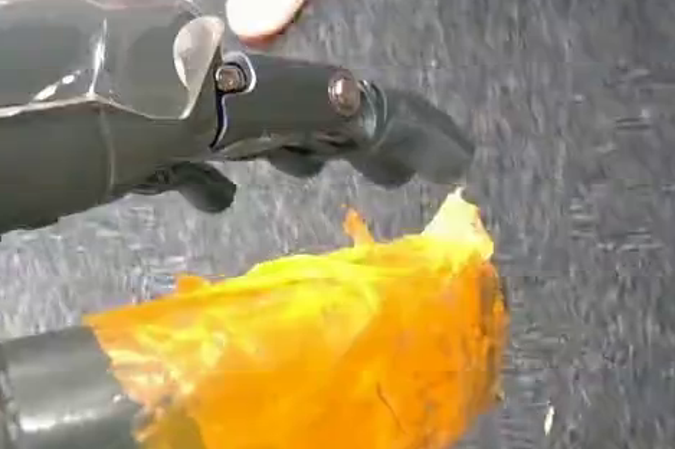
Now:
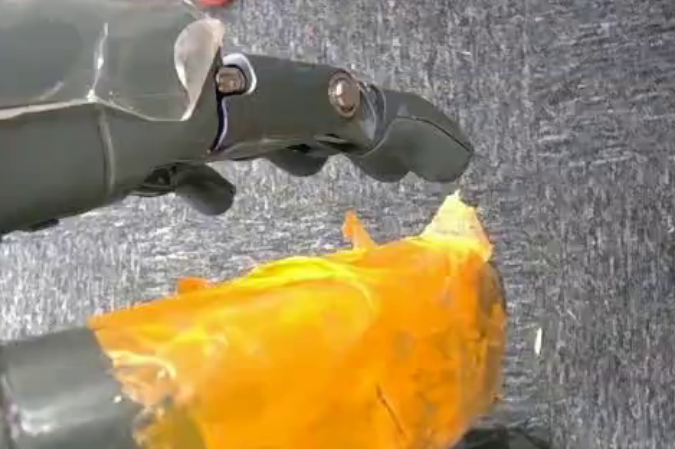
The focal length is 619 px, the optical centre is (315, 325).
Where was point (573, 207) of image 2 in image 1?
[596, 289]
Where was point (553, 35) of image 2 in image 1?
[593, 115]
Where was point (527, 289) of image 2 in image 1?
[543, 366]
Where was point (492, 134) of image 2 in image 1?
[522, 206]
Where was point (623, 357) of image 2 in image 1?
[634, 447]
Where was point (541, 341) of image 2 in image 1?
[552, 421]
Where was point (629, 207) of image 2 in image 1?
[654, 296]
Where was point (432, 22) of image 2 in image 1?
[472, 86]
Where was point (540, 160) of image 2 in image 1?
[568, 237]
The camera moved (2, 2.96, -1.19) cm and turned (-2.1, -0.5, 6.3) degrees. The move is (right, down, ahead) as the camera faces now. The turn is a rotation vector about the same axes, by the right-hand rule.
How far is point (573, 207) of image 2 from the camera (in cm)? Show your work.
Match in image 1: (596, 289)
Lens distortion: small
Without the rotation = (596, 289) rotated by (2.1, 0.5, -6.3) degrees = (597, 235)
Shift in y = 235 - 207 = 28 px
Pixels from centre = 235 - 325 = -90 px
Depth = (focal length · move down - pixels from centre · move ahead) / shift = (619 · 2.96 - (-90) · (-1.19)) / 28 = (1832.24 - 107.1) / 28 = 1725.14 / 28 = 61.6 cm
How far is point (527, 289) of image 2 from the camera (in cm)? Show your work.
Match in image 1: (543, 366)
Lens distortion: small
Without the rotation = (543, 366) rotated by (2.1, 0.5, -6.3) degrees = (551, 318)
Shift in y = 318 - 289 = 29 px
Pixels from centre = 318 - 325 = -7 px
Depth = (focal length · move down - pixels from centre · move ahead) / shift = (619 · 2.96 - (-7) · (-1.19)) / 29 = (1832.24 - 8.33) / 29 = 1823.91 / 29 = 62.9 cm
